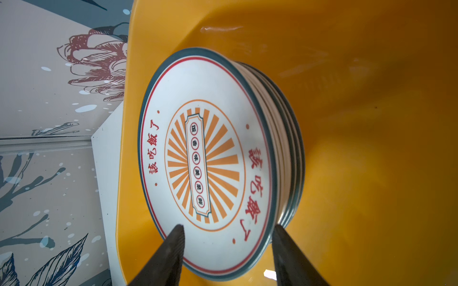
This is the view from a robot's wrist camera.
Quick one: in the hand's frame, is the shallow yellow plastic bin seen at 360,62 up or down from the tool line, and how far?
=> up: 8.3 cm
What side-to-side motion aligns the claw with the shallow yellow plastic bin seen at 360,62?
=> right: 9.0 cm
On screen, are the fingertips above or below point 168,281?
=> above
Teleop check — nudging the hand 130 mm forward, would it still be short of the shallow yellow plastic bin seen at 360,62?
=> no
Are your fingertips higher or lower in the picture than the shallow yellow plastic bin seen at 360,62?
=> lower
